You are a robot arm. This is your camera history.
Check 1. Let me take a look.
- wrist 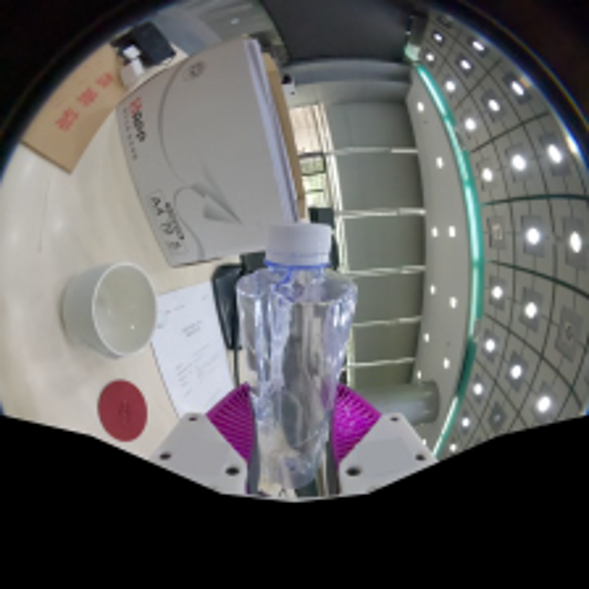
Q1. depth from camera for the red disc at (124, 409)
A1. 0.21 meters.

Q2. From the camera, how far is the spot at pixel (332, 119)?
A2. 3.85 meters.

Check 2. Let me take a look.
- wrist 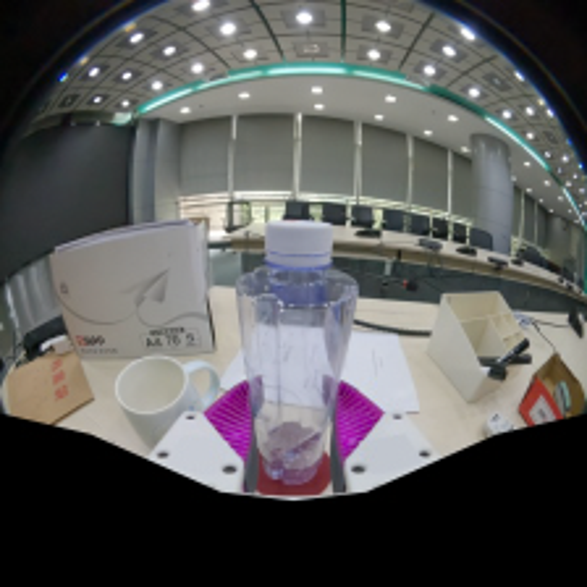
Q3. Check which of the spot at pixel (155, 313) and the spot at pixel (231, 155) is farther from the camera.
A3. The spot at pixel (231, 155).

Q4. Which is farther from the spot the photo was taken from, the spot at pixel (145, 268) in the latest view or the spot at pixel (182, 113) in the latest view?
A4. The spot at pixel (182, 113) in the latest view.

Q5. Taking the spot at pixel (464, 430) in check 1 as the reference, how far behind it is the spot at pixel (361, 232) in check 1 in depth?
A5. 2.39 meters.

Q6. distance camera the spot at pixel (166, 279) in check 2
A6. 0.30 meters.

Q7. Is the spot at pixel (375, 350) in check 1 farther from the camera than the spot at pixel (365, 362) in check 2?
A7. Yes.

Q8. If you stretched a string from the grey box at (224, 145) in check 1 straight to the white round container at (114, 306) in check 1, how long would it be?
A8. 0.22 meters.

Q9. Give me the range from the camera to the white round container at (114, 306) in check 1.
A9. 0.19 meters.

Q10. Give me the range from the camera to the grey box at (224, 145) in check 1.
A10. 0.21 meters.

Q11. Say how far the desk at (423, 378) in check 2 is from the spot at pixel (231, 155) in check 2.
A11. 5.28 meters.

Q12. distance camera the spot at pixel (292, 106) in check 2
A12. 3.47 meters.

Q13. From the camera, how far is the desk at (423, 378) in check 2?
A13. 0.32 meters.

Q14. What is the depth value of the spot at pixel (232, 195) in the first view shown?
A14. 0.25 meters.

